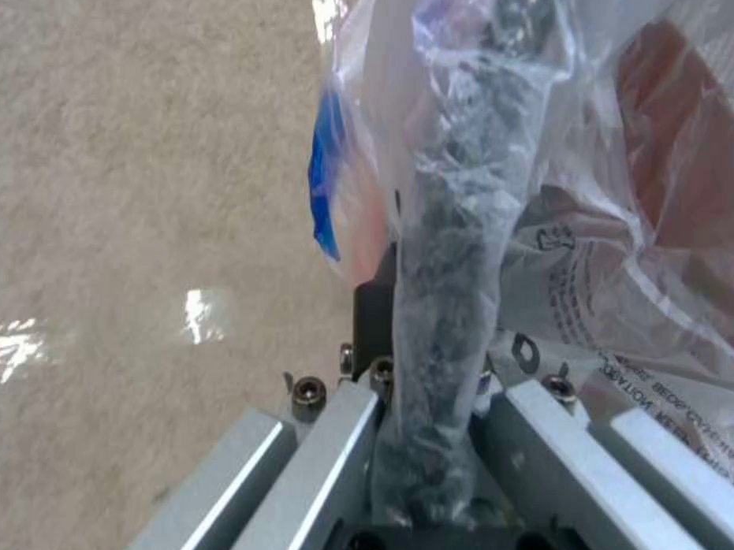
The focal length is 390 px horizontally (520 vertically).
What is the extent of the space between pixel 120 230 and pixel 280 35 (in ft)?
0.836

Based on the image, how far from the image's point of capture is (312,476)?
0.236 feet

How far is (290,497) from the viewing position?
0.068 m

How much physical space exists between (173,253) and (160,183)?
6.3cm

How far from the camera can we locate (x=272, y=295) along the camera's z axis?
42.4 centimetres

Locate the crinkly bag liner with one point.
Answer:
[463, 227]

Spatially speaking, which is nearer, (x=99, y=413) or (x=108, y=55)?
(x=99, y=413)

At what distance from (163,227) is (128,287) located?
0.058m

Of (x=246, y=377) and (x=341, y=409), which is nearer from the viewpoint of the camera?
(x=341, y=409)

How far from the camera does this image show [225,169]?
17.28 inches

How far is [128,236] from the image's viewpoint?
40.7cm

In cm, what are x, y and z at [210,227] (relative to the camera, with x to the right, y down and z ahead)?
(-17.2, -4.0, 42.4)

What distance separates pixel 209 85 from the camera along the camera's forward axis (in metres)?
0.453

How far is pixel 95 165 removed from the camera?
41.4cm

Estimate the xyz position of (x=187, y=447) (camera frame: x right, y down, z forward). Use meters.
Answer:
(-0.178, 0.129, 0.382)

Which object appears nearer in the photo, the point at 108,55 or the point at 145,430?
the point at 145,430

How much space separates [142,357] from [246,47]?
0.294m

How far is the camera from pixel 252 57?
0.469m
